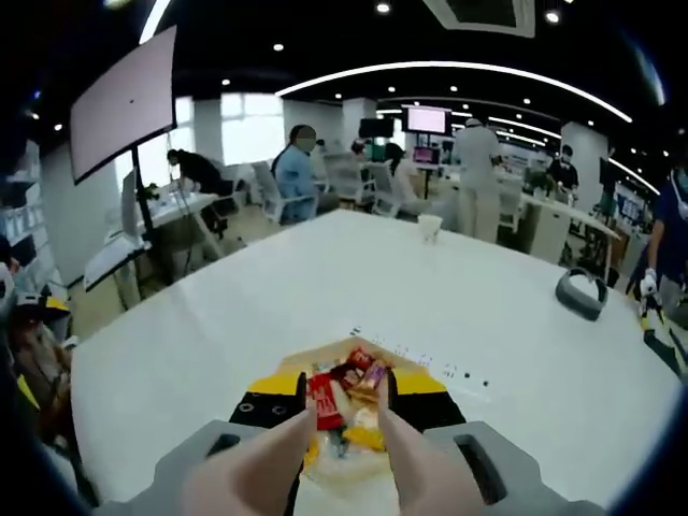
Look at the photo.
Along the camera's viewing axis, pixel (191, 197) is one hundred ninety centimetres out.
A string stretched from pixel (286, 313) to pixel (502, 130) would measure six hundred forty-four centimetres.
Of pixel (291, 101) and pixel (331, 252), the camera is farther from pixel (291, 101).
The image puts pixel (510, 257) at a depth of sixty centimetres.
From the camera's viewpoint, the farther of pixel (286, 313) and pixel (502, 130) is pixel (502, 130).
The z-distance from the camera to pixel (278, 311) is forty-two centimetres.
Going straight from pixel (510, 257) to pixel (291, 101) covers five hundred sixty-nine centimetres.
